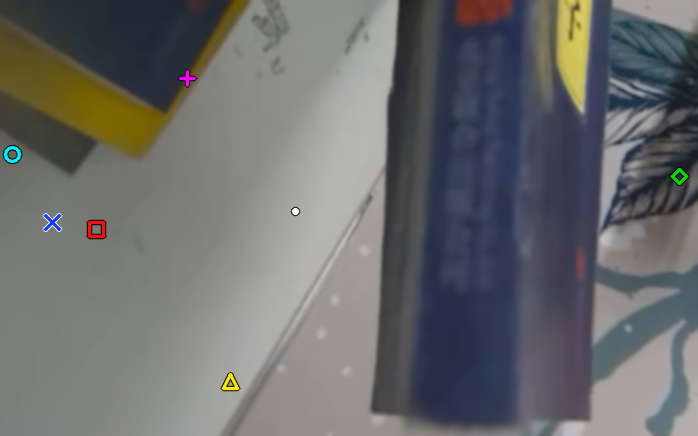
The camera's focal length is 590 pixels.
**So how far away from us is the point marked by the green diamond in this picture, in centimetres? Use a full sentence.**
The point marked by the green diamond sits 52.4 centimeters from the camera.

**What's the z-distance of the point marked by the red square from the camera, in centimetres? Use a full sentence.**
The z-distance from the camera to the point marked by the red square is 36.6 centimeters.

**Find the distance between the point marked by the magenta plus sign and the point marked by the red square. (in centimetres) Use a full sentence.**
The distance separating the point marked by the magenta plus sign and the point marked by the red square is roughly 15.6 centimeters.

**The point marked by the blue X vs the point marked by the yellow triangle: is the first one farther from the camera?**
no

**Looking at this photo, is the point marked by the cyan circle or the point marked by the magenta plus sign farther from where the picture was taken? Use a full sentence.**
Of the two, the point marked by the cyan circle and the point marked by the magenta plus sign, the farther is the point marked by the cyan circle.

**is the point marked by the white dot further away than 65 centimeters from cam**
no

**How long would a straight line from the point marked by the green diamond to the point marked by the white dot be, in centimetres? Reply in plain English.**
Straight-line distance, the point marked by the green diamond to the point marked by the white dot: 36.2 centimeters.

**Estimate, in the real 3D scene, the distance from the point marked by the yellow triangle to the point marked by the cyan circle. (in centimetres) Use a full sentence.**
The distance separating the point marked by the yellow triangle and the point marked by the cyan circle is roughly 26.1 centimeters.

